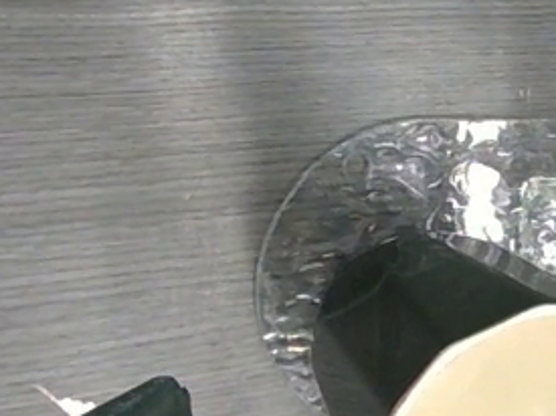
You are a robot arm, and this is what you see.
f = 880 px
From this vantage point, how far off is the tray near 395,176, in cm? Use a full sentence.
The z-distance from the camera to the tray near 395,176 is 30 centimeters.
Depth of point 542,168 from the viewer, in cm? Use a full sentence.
Seen from the camera, point 542,168 lies at a depth of 31 centimeters.
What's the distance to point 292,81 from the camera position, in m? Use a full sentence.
The distance between the lens and point 292,81 is 0.29 meters.
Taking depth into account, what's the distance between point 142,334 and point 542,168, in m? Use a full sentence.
The actual distance between point 142,334 and point 542,168 is close to 0.15 meters.
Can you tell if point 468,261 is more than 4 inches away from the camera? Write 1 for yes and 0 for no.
1
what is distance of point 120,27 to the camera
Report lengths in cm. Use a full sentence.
Point 120,27 has a depth from the camera of 28 centimeters.
